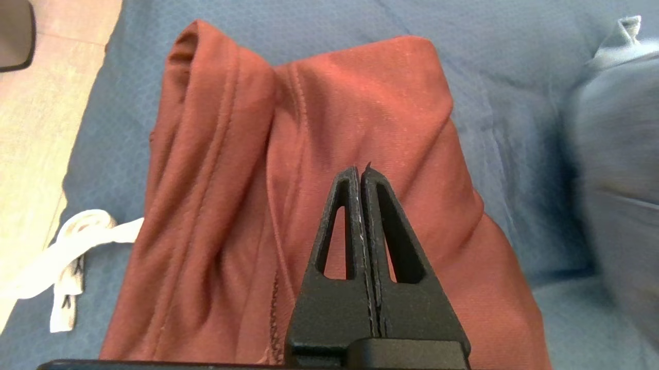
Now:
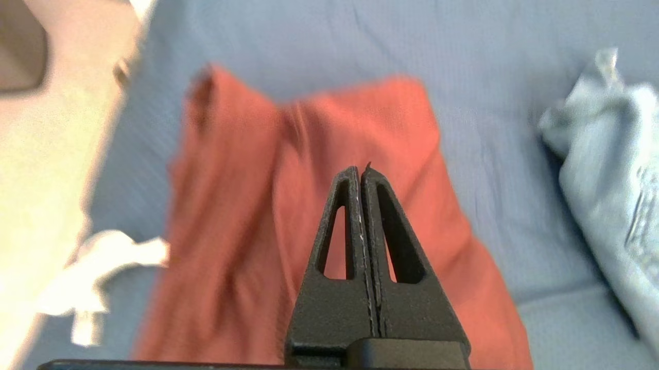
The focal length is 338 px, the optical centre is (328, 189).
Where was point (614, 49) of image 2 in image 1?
[637, 18]
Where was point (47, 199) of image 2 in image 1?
[38, 181]
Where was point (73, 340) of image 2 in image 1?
[51, 327]
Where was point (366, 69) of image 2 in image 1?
[369, 33]
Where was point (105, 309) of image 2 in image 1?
[83, 293]
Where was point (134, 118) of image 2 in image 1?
[114, 85]
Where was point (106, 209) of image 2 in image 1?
[86, 186]
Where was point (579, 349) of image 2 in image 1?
[596, 334]
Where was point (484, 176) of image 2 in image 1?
[497, 151]
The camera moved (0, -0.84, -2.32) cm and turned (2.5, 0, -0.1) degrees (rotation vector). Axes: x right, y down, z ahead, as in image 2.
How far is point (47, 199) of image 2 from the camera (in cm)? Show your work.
In image 1: (38, 181)
Lens distortion: small
With the camera's turn undone = (38, 181) rotated by (-2.5, 0, 0.1) degrees = (38, 195)
Shift in x = 38 - 47 = -9 px, too small to triangulate
Depth by eye ≈ 77.6 cm
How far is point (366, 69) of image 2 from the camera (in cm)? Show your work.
In image 1: (369, 33)
Lens distortion: small
With the camera's turn undone = (369, 33) rotated by (-2.5, 0, 0.1) degrees = (368, 51)
Shift in y = 51 - 69 = -18 px
Pixels from centre = 51 - 189 = -138 px
Depth = (focal length · move down - pixels from centre · move ahead) / shift = (338 · (-0.84) - (-138) · (-2.32)) / (-18) = (-283.92 - 320.16) / (-18) = -604.08 / (-18) = 33.6 cm
